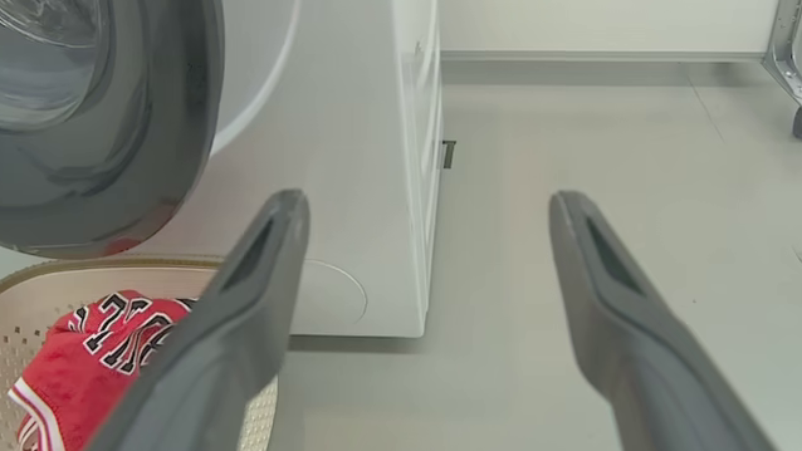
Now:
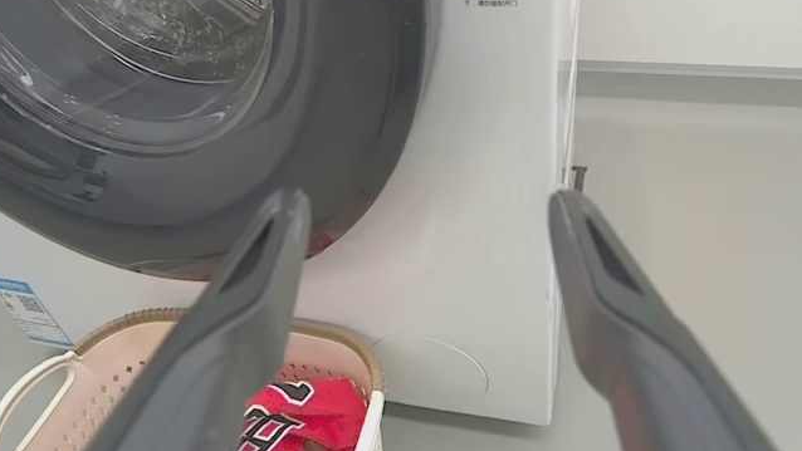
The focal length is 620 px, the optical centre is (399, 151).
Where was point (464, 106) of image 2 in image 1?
[326, 41]
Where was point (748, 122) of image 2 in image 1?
[591, 100]
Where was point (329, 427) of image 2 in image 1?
hidden
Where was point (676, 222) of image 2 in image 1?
[531, 181]
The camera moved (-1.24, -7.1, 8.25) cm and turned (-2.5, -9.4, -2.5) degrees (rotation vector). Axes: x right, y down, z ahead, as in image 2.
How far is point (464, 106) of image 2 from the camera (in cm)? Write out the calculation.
Match in image 1: (326, 41)
Lens distortion: small
Corrected for the turn = (326, 41) rotated by (2.5, 9.4, 2.5) degrees = (433, 13)
Parallax in y = 13 − 106 = -93 px
Pixels from centre = 13 − 151 = -138 px
Depth = (focal length × move down − pixels from centre × move ahead) / parallax = (620 × (-7.1) − (-138) × 8.25) / (-93) = (-4402 − (-1138.5)) / (-93) = -3263.5 / (-93) = 35.1 cm
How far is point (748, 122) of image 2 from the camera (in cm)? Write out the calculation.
Match in image 1: (591, 100)
Lens distortion: small
Corrected for the turn = (591, 100) rotated by (2.5, 9.4, 2.5) degrees = (714, 80)
Parallax in y = 80 − 122 = -42 px
Pixels from centre = 80 − 151 = -71 px
Depth = (focal length × move down − pixels from centre × move ahead) / parallax = (620 × (-7.1) − (-71) × 8.25) / (-42) = (-4402 − (-585.75)) / (-42) = -3816.25 / (-42) = 90.9 cm
